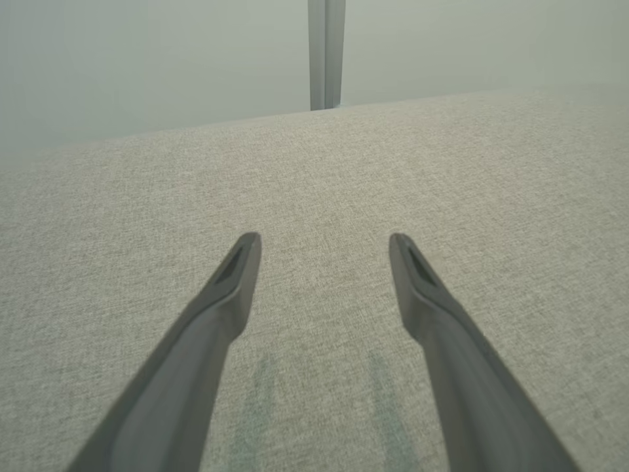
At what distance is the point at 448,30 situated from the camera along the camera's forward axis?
1.932 ft

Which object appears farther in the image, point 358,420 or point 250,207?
point 250,207

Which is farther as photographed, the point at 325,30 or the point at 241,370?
the point at 325,30

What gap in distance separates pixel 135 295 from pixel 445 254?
16.7cm

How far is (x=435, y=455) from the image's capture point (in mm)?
117

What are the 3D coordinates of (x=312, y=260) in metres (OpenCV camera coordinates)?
(-0.001, 0.013, 0.177)

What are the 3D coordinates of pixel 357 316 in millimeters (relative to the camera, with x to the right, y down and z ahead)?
(21, 38, 154)

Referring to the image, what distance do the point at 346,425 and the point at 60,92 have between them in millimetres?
604

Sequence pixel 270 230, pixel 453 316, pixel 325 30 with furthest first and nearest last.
pixel 325 30
pixel 270 230
pixel 453 316

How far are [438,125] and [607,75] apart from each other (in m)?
0.76

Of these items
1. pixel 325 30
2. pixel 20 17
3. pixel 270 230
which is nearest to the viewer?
pixel 270 230

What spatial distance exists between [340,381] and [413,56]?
2.167ft

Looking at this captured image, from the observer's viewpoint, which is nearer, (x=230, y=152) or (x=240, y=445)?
(x=240, y=445)

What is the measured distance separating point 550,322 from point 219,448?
15.7cm

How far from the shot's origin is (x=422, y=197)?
217 mm

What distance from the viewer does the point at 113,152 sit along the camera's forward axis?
0.26 meters

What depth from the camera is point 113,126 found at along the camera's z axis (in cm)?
53.5

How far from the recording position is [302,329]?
14.9 centimetres

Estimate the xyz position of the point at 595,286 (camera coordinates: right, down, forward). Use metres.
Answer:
(0.151, 0.027, 0.168)

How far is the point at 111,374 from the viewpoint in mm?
134

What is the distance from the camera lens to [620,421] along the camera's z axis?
0.405 feet

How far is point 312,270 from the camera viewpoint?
6.81 inches

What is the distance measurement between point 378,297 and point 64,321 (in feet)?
0.50
